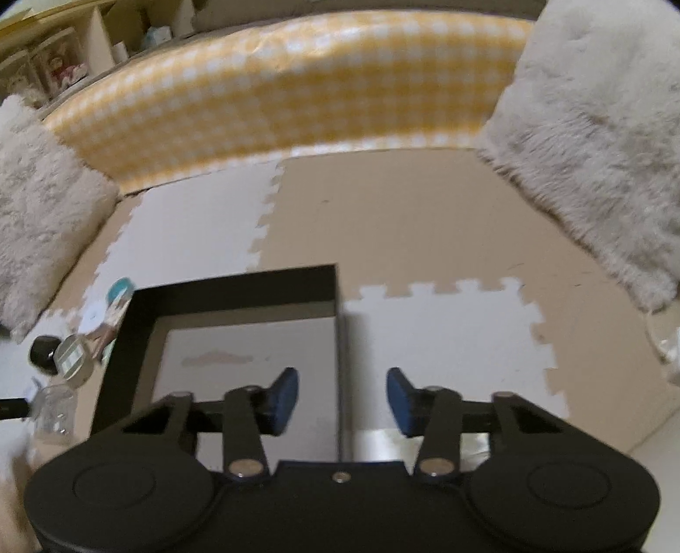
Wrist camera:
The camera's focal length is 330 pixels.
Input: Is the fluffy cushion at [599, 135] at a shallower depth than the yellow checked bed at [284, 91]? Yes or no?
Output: Yes
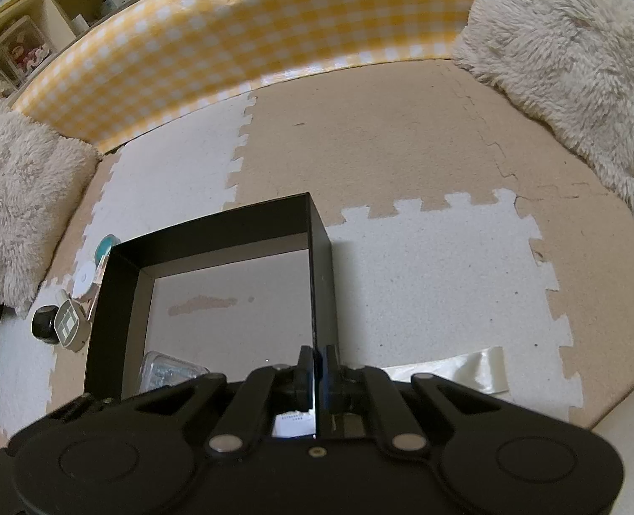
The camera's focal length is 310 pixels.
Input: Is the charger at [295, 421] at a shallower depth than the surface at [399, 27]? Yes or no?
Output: Yes
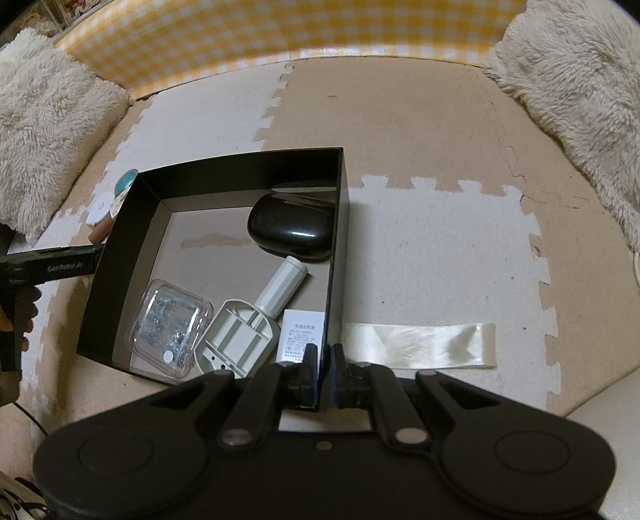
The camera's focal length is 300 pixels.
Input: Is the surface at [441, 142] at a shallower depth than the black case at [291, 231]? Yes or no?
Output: No
